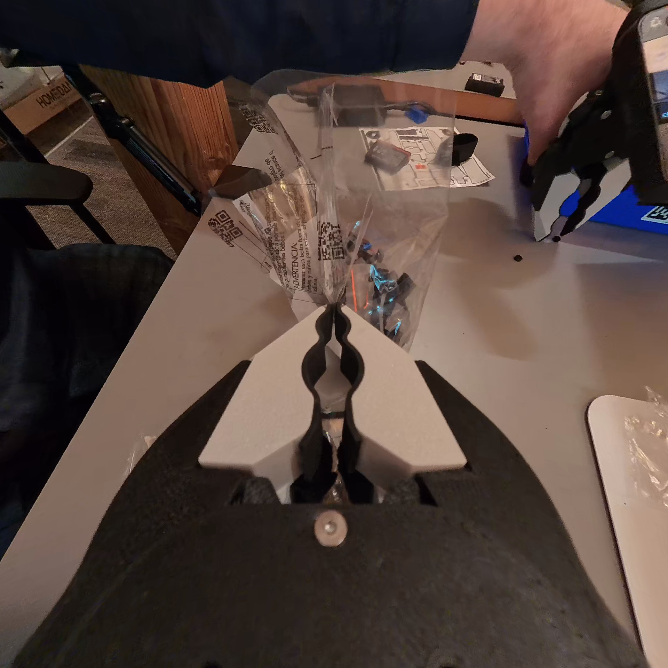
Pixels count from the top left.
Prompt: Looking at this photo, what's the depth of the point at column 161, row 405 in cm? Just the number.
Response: 22.9

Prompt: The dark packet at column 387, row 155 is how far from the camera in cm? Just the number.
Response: 38.1

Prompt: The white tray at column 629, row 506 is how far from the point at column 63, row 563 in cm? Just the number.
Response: 39.3

